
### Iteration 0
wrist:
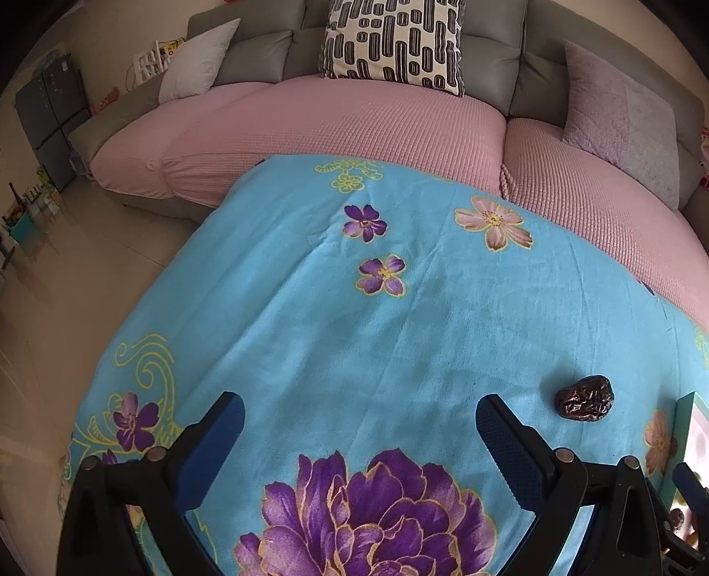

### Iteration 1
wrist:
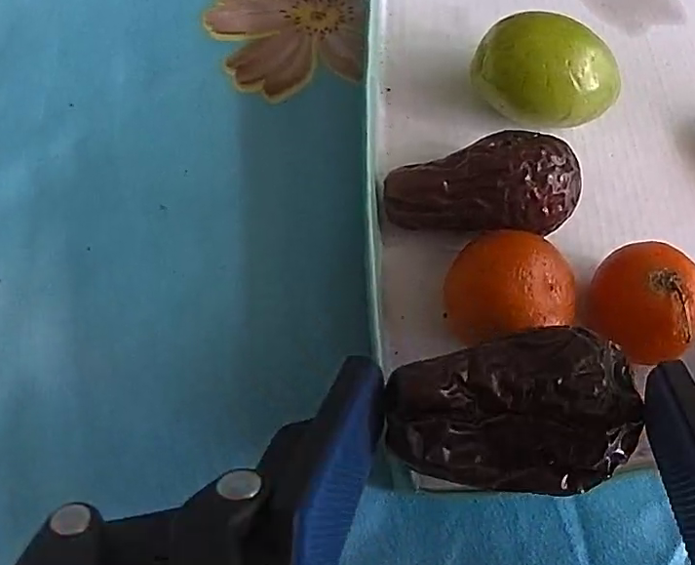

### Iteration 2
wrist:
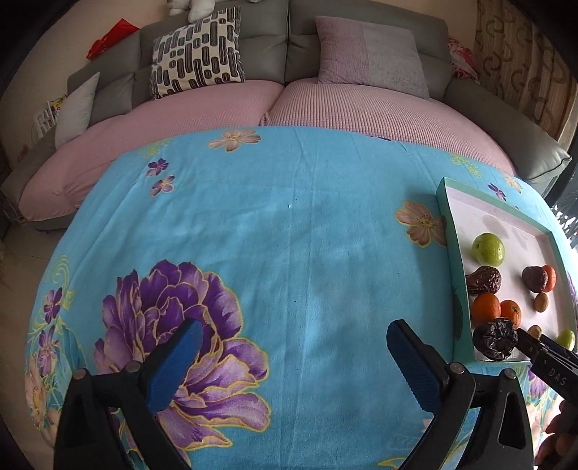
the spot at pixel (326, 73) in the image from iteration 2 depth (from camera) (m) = 0.547
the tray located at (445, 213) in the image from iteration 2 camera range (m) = 0.217

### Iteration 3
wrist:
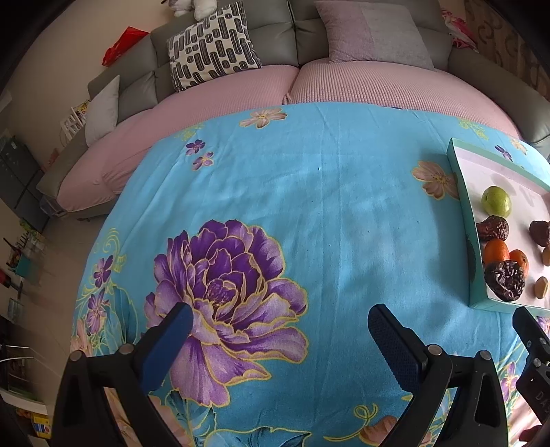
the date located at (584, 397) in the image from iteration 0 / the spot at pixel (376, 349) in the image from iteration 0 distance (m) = 0.170
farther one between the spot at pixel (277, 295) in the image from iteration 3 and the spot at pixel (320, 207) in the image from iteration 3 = spot at pixel (320, 207) in the image from iteration 3
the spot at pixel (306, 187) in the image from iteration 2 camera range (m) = 0.260
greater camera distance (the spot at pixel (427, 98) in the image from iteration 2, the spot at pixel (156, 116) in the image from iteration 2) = spot at pixel (427, 98) in the image from iteration 2
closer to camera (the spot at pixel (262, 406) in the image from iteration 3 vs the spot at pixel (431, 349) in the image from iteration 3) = spot at pixel (431, 349) in the image from iteration 3
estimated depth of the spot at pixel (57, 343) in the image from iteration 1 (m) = 0.161
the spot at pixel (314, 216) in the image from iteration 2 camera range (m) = 0.235
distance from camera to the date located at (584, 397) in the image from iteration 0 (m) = 0.146
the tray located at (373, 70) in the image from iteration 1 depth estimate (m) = 0.165
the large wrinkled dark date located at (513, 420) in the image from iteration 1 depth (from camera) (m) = 0.112
